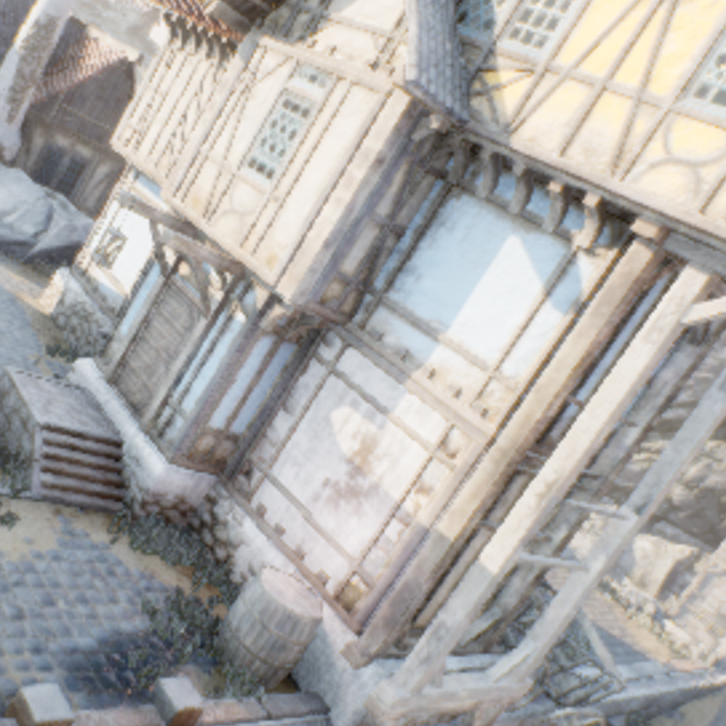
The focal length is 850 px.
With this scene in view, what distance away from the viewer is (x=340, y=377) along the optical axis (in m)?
11.9

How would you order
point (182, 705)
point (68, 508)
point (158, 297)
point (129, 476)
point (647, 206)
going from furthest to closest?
1. point (158, 297)
2. point (129, 476)
3. point (68, 508)
4. point (647, 206)
5. point (182, 705)

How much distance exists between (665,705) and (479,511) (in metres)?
12.9

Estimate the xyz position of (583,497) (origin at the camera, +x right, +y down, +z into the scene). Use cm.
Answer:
(282, 178, 1254)

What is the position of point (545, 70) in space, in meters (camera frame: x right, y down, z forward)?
(2.04, -3.46, 10.48)

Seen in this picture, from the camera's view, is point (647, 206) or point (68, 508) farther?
point (68, 508)

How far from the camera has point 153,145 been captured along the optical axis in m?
16.4

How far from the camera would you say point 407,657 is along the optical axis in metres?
10.4

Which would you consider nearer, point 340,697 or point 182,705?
point 182,705

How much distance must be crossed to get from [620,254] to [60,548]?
7.49 metres

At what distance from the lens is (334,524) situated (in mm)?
11545

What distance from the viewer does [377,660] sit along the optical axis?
35.3 ft

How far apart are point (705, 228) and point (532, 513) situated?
3419mm

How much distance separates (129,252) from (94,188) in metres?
10.2

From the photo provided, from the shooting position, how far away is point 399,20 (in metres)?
11.5

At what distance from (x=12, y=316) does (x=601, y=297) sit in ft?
38.8

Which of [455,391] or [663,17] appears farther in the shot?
[455,391]

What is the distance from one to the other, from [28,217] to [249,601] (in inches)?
582

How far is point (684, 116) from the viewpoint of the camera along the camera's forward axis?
9.50 m

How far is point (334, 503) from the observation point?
11.6m

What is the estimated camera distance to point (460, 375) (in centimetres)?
1098

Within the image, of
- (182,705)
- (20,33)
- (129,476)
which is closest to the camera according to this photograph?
(182,705)

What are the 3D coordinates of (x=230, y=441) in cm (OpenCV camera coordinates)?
(-204, 116, 1271)
